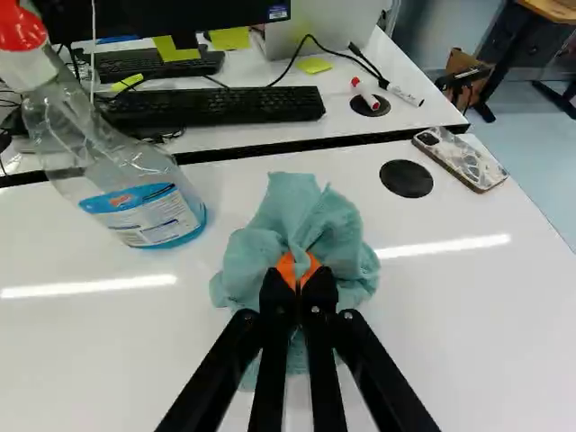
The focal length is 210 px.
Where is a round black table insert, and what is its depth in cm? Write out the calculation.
Pixel: (406, 178)
Opposite edges: (381, 166), (431, 191)
Span in the image = sqrt((431 - 381)**2 + (191 - 166)**2) = 56 px
True span ~ 9.3 cm
Distance = focal length * true span / span in the image = 210 * 9.3 / 56 = 34.9 cm
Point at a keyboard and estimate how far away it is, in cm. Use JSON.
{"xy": [216, 107], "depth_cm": 42.9}
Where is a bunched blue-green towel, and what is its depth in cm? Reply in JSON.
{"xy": [292, 215], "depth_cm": 15.7}
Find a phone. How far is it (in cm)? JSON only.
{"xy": [459, 160], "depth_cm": 38.3}
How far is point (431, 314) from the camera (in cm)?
25.9
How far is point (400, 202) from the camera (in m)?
0.348
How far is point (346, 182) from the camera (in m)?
0.372
